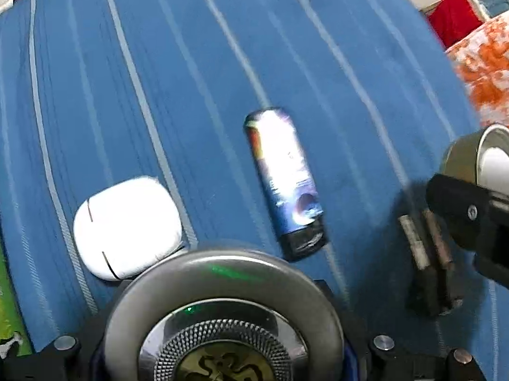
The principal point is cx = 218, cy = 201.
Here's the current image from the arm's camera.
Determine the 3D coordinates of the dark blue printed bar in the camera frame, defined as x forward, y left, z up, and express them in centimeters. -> (16.2, -3.6, 1.3)
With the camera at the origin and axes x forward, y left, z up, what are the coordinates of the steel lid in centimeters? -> (7.6, 0.0, -4.2)
